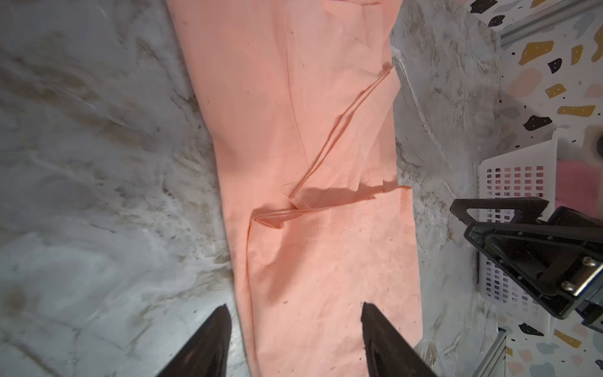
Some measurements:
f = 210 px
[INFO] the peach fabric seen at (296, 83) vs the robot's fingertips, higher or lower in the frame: Higher
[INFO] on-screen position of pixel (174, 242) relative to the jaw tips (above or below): Above
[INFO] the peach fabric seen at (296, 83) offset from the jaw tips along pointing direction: 14 cm
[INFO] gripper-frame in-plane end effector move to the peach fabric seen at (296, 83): Right 0 cm and up 9 cm
